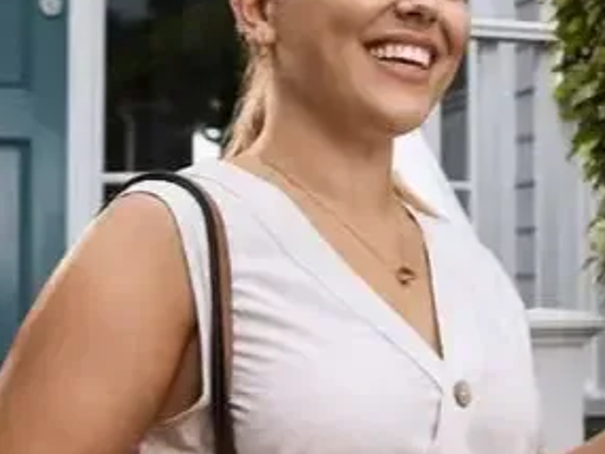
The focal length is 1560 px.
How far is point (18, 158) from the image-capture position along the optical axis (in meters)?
4.53

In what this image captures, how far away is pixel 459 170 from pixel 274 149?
382 cm

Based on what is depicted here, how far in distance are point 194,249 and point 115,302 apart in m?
0.08

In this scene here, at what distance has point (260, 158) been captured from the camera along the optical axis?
4.54ft

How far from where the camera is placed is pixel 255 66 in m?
1.46

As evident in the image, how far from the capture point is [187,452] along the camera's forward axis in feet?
4.04

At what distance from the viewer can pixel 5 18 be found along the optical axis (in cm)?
452

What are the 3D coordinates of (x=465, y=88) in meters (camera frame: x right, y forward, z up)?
(0.53, 5.00, 0.45)

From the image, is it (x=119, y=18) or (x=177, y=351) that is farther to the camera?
(x=119, y=18)

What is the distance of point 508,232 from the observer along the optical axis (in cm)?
453

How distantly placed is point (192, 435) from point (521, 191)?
154 inches

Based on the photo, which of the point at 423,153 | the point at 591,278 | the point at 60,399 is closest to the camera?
the point at 60,399

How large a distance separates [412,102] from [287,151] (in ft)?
0.39

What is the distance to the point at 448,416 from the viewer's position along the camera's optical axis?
4.11 feet

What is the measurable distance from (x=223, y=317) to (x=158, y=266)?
6 cm

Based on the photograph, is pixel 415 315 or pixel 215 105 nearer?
pixel 415 315

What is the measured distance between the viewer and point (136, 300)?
1.19m

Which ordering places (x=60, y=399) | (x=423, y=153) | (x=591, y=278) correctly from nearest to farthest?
(x=60, y=399)
(x=423, y=153)
(x=591, y=278)

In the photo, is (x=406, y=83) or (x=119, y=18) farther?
(x=119, y=18)

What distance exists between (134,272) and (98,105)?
11.4ft

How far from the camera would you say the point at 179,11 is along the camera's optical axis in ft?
15.8

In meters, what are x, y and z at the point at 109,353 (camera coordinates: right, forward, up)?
(-0.14, 1.18, -0.09)

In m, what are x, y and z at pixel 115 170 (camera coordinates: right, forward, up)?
(-0.55, 4.69, 0.17)
